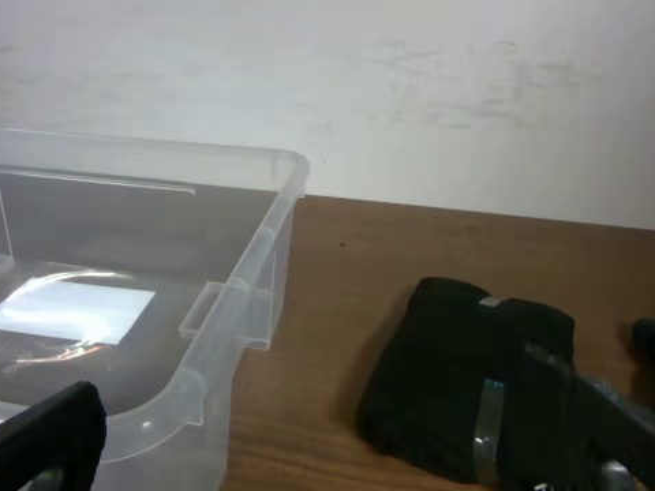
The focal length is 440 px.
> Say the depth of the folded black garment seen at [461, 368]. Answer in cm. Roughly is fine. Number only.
28
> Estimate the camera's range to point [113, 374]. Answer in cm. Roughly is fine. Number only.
32
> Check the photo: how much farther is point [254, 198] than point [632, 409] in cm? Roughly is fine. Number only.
29
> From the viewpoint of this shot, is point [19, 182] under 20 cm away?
No
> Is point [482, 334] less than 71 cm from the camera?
Yes
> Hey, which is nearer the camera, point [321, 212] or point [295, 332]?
point [295, 332]
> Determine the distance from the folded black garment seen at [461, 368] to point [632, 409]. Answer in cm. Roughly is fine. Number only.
22
